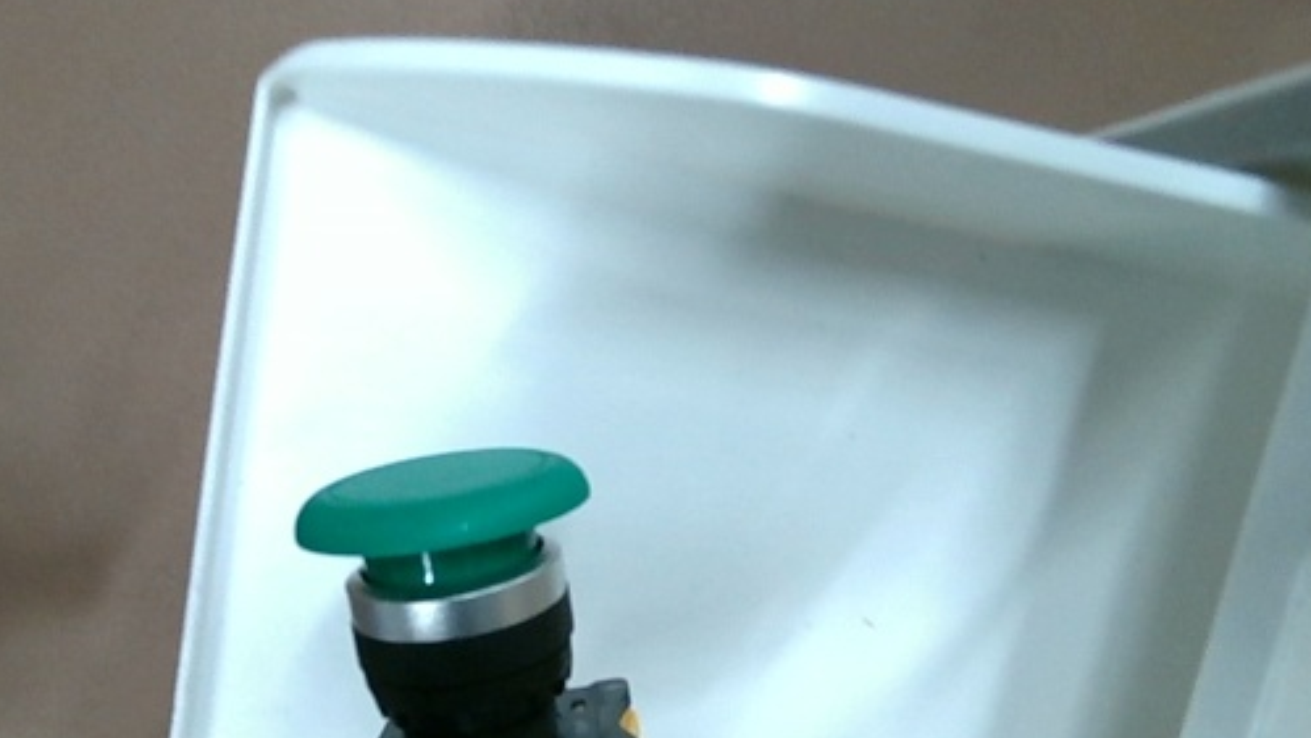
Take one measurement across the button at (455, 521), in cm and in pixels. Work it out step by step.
True size ≈ 3.6 cm
Endpoints: (315, 553), (587, 492)
Size in the image = sqrt((587 - 315)^2 + (553 - 492)^2) = 279 px
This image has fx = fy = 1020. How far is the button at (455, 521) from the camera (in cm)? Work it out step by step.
Depth = focal length * true size / size in the image = 1020 * 3.6 / 279 = 13.2 cm
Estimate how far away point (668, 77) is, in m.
0.185
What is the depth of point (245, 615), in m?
0.209
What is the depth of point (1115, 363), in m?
0.215
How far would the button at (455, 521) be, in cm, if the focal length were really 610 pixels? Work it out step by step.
Depth = focal length * true size / size in the image = 610 * 3.6 / 279 = 7.9 cm
